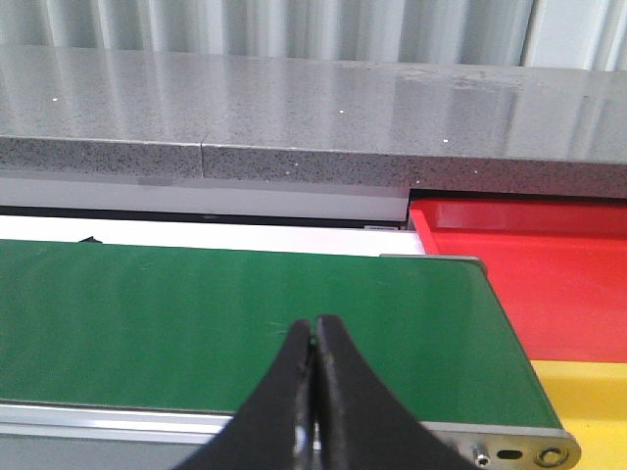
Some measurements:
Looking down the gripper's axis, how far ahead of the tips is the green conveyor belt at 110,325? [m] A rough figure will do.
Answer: 0.15
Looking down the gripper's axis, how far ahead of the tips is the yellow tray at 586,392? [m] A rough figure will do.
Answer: 0.16
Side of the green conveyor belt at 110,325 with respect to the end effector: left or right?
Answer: left
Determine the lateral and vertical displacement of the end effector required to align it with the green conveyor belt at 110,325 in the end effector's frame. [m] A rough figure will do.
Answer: 0.12 to the left; 0.08 down
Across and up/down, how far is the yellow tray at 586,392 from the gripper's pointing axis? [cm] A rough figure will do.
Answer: 17 to the right; 14 down
